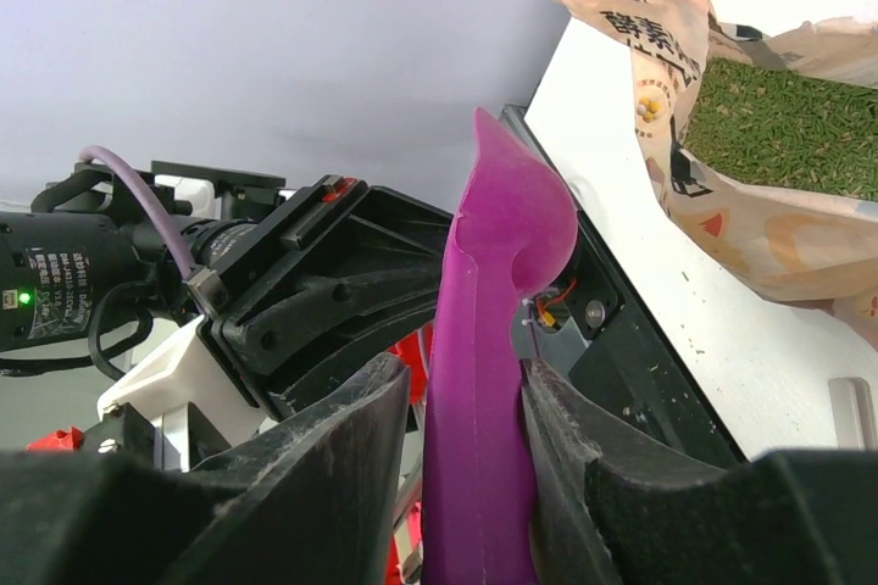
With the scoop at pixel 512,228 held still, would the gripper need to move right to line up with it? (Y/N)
Y
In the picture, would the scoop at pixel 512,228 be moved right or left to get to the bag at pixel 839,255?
right
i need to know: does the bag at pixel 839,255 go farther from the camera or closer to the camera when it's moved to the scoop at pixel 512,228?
closer
